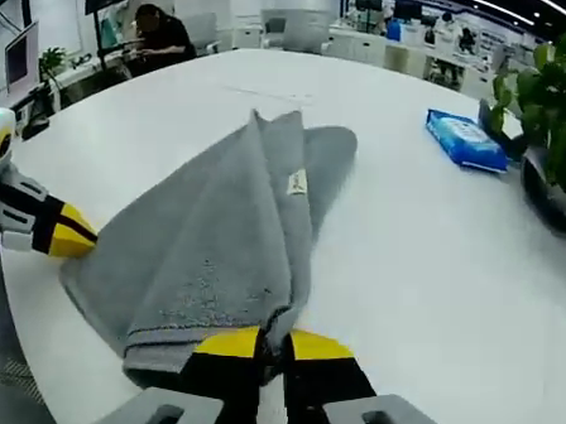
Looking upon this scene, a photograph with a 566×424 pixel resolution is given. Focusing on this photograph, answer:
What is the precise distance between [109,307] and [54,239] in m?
0.08

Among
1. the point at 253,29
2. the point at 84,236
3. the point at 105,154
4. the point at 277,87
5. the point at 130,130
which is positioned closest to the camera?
the point at 84,236

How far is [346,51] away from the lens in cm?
222.1

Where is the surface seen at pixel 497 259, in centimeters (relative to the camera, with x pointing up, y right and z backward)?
(-5.1, 22.6, -21.2)

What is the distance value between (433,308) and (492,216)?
0.18 meters

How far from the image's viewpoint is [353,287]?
0.20 m

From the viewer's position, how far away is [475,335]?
0.512ft

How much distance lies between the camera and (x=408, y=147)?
0.38 meters

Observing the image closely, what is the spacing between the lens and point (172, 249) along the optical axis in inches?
7.89

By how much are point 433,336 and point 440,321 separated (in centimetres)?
1.5

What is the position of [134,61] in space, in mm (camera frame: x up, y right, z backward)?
(1271, -1235, -1729)

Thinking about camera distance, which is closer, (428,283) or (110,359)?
(110,359)

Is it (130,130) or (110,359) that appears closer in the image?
(110,359)

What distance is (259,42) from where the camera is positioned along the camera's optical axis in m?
2.69

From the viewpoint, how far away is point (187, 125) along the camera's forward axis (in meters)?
0.42

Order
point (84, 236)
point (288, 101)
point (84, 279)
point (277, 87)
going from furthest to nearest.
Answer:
point (277, 87)
point (288, 101)
point (84, 236)
point (84, 279)

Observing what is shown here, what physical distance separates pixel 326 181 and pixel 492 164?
0.984 ft

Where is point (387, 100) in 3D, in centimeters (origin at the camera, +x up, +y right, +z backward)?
(26.2, 25.0, -56.0)

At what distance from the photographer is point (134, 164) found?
0.33 m

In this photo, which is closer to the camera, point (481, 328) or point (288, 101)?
point (481, 328)

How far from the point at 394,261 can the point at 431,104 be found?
1.874ft

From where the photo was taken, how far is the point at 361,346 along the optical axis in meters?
0.16

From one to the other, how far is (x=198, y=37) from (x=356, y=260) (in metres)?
2.58
